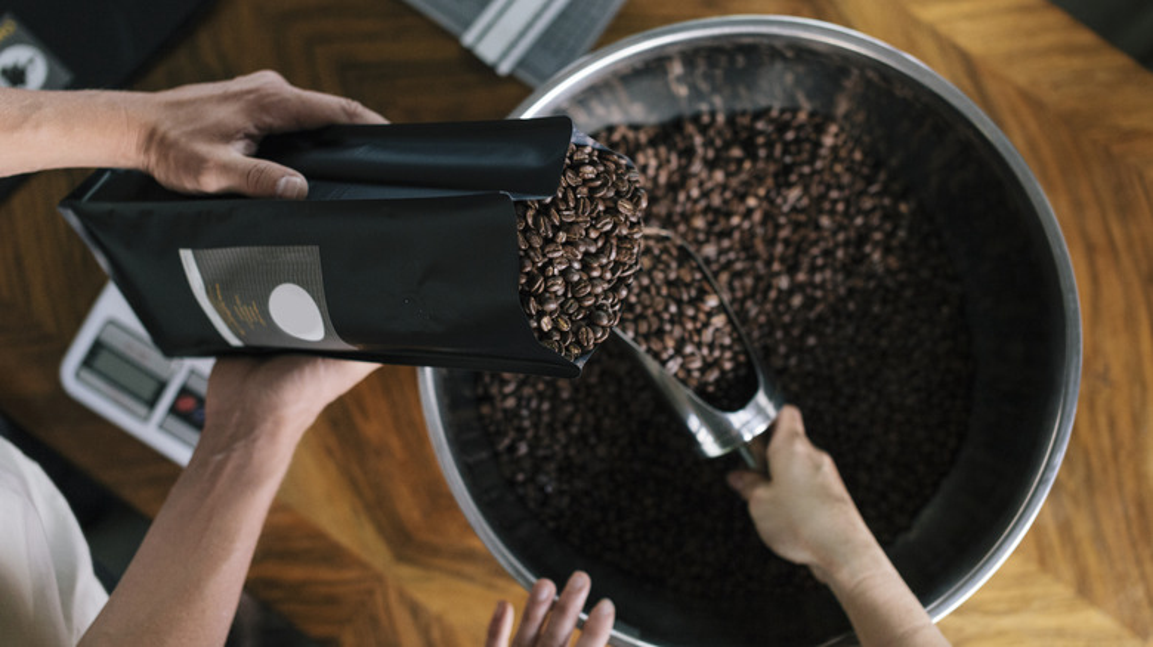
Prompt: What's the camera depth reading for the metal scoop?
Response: About 0.643 m from the camera.

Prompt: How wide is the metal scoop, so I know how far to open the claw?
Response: Somewhere near 0.075 m.

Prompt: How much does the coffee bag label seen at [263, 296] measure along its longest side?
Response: It's 0.116 m long.

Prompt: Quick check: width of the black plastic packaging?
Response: Just about 0.134 m.

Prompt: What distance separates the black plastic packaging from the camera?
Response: About 0.496 m.

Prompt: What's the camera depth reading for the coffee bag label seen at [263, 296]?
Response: Approximately 0.530 m.

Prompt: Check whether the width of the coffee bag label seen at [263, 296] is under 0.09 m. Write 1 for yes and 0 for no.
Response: 1

